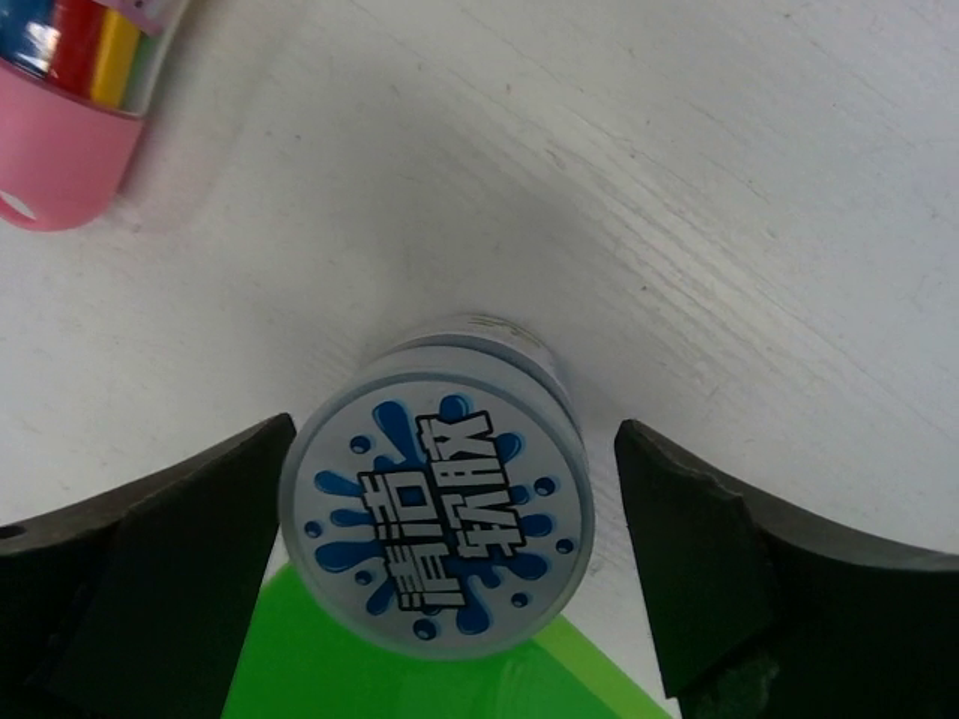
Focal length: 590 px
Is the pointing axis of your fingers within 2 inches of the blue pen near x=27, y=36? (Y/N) N
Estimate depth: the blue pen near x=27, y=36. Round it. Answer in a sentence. That's 5 inches.
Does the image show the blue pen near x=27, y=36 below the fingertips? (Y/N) N.
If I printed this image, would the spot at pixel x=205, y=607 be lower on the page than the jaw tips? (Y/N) Y.
